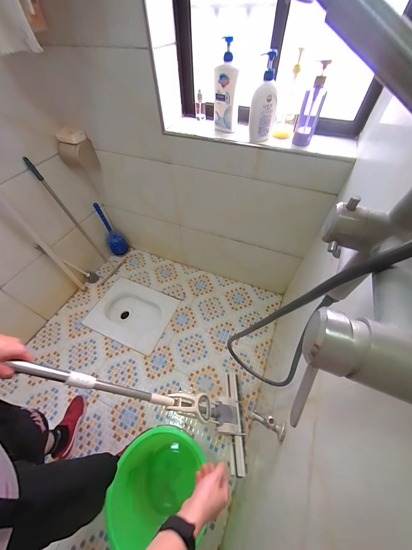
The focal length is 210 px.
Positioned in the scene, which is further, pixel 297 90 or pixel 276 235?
pixel 276 235

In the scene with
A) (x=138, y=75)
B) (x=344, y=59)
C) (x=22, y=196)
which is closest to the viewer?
(x=344, y=59)

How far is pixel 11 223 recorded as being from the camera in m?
1.06

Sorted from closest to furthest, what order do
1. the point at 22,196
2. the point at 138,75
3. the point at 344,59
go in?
1. the point at 344,59
2. the point at 138,75
3. the point at 22,196

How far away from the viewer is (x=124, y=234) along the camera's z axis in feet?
5.72

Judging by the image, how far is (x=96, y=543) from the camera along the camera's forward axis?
82.7cm

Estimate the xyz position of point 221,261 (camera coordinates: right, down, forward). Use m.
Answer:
(0.142, -0.119, 1.867)

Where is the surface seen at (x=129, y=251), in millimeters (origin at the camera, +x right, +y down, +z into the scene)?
(-652, -198, 1775)

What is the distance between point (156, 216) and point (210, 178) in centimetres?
51.5

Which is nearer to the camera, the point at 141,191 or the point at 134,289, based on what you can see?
the point at 141,191

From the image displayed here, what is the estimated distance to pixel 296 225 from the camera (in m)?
1.13

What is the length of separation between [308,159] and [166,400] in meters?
1.00

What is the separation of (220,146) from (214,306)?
96.4 cm

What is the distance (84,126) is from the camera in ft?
3.48

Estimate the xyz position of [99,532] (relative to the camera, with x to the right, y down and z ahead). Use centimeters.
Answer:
(-43.6, 105.0, 84.9)

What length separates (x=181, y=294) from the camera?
152.7cm

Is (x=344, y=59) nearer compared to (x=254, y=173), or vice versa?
(x=344, y=59)

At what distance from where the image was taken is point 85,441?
101.1cm

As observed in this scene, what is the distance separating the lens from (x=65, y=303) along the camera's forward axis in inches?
58.43

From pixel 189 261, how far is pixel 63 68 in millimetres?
1364

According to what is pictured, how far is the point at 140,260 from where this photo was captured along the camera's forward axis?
1.72 m

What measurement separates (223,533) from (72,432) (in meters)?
0.77

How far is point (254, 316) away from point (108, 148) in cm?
132.0
